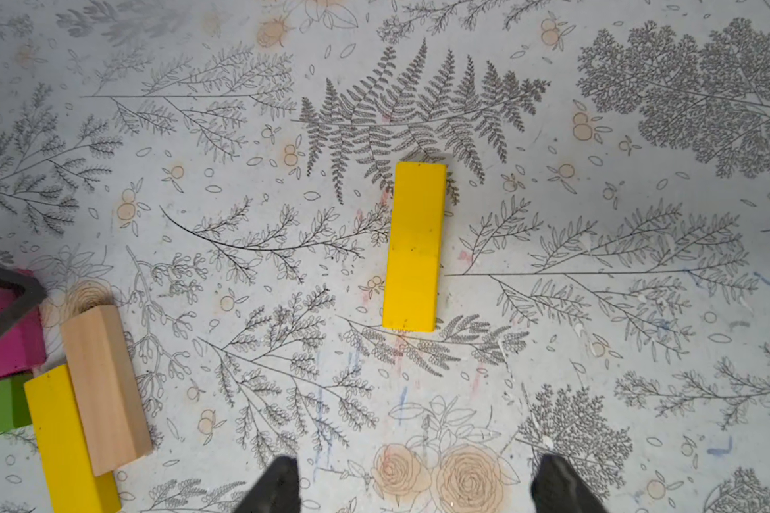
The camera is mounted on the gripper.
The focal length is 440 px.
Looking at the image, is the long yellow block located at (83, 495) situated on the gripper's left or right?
left
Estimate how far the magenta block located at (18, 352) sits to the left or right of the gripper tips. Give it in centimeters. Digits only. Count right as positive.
-25.2
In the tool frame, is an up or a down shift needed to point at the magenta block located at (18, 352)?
down
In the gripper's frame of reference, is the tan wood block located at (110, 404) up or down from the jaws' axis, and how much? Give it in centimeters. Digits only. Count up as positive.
-11.9
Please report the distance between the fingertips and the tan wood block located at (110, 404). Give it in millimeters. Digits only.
255
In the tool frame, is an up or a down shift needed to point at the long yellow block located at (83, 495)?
down
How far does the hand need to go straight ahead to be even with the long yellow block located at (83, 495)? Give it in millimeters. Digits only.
102
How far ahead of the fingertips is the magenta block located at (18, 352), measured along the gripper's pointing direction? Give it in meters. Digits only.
0.150
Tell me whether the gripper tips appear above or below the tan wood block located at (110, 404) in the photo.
below
